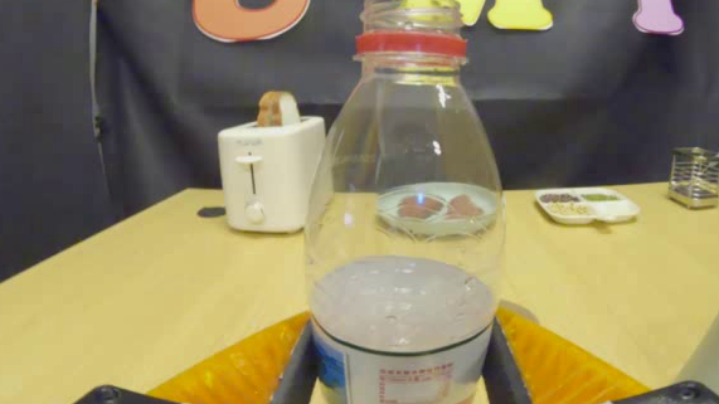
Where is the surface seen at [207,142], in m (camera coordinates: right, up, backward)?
(-0.328, 0.137, -0.832)

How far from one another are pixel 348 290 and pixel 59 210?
2.968ft

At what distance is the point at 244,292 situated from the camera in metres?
0.418

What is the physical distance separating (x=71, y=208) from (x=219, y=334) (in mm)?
670

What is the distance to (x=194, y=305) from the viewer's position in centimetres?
39.1

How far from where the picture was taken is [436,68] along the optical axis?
10.1 cm

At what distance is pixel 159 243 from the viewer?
0.537m

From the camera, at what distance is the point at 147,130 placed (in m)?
0.846

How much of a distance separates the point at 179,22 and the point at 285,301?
746mm

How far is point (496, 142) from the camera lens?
0.783 m

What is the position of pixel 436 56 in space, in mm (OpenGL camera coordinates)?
(19, 43, -99)

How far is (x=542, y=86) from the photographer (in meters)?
0.748

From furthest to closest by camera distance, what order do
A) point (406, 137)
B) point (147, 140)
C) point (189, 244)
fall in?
point (147, 140), point (189, 244), point (406, 137)

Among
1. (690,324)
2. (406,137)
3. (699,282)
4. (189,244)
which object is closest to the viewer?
(406,137)

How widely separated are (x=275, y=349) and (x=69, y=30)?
97.3 cm

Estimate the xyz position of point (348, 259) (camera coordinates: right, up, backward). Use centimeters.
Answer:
(-0.3, -1.7, -10.7)

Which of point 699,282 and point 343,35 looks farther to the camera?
point 343,35

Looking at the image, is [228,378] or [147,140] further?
[147,140]

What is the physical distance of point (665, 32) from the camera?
697mm

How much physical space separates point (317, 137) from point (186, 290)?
1.113 feet

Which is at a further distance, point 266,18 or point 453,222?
point 266,18

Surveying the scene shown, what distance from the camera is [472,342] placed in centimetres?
11.1

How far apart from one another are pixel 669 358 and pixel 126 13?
44.82 inches
